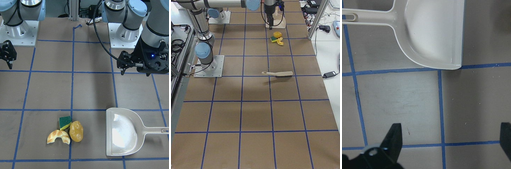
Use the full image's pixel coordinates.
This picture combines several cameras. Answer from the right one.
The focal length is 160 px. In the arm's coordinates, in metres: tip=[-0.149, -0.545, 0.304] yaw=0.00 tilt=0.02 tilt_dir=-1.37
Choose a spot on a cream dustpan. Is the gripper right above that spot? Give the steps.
Cream dustpan: pixel (433, 31)
Spot straight below the gripper: (445, 72)
Error right in the picture ≈ -0.031 m
Error up in the picture ≈ 0.109 m
Picture right, in the arm's axes = (cos(yaw), sin(yaw)) = (cos(0.00), sin(0.00)) = (1.000, 0.000)
Picture up, in the arm's axes = (-sin(yaw), cos(yaw)) = (0.000, 1.000)
Move = error right × picture right + error up × picture up = -0.031 × (1.000, 0.000) + 0.109 × (0.000, 1.000) = (-0.031, 0.109) m
Target = tip + move = (-0.149, -0.545) + (-0.031, 0.109) = (-0.180, -0.436) m
Length of the move = √((-0.031)² + 0.109²) = 0.113 m
Lined up (within 0.02 m)? 0.113 ≥ 0.02, so no
